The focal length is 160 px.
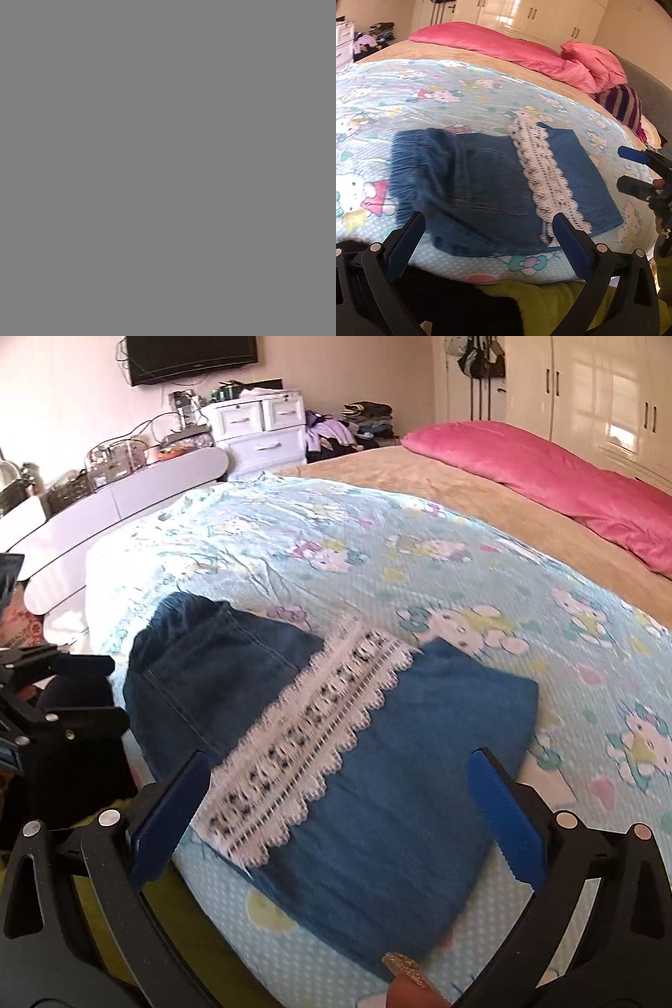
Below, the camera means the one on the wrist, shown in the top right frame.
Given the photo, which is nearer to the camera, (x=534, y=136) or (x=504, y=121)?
(x=534, y=136)

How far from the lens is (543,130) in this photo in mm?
288

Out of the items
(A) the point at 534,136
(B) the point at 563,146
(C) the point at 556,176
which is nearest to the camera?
(C) the point at 556,176

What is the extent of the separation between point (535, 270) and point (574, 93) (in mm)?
866

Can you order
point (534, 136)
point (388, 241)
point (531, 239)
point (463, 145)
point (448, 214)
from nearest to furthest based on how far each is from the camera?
1. point (388, 241)
2. point (448, 214)
3. point (531, 239)
4. point (463, 145)
5. point (534, 136)

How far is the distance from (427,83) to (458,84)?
0.088 metres

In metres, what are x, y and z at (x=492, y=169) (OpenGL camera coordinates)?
(-0.015, -0.002, -0.212)

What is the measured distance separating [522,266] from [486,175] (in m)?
0.123

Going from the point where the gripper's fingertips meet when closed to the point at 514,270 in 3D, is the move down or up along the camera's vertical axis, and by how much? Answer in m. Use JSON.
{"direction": "down", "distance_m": 0.085}

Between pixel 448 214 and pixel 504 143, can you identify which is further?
pixel 504 143

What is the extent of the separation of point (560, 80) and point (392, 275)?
104.7cm

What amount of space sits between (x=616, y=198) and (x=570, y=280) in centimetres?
19.6

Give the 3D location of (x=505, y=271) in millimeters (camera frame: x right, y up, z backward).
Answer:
(4, -121, -159)

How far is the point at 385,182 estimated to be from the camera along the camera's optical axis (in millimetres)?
158

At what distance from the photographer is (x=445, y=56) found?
1.876 feet

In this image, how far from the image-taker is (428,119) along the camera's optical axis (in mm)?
260

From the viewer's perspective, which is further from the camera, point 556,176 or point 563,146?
point 563,146

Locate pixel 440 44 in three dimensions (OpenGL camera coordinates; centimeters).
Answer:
(-41.3, 86.5, -79.3)

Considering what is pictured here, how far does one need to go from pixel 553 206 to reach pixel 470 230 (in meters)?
0.111

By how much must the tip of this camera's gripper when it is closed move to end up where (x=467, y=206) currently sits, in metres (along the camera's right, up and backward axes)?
(-0.021, 0.001, -0.011)

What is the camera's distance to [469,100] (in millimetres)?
344

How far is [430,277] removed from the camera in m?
0.125

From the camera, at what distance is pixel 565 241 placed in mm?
89

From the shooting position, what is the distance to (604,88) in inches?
36.30

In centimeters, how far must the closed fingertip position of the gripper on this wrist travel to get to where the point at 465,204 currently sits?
2.5

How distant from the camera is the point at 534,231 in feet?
0.584

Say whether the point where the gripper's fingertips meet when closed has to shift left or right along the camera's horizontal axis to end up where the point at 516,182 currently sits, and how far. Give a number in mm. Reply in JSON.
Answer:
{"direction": "right", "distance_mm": 30}
